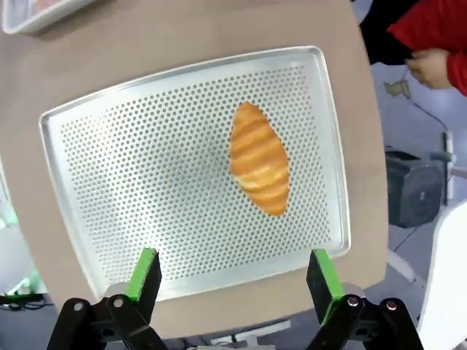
> If you measured straight from the bread at column 259, row 168 to the tray at column 147, row 161 with a ruler, what would you get? No need to be exact.
Approx. 147 millimeters.
> Work out how long the bread at column 259, row 168 is. No need to be exact.
Approx. 126 millimeters.
> Judging by the image, how wide do you think the bread at column 259, row 168 is? No need to be exact.
Approx. 69 millimeters.
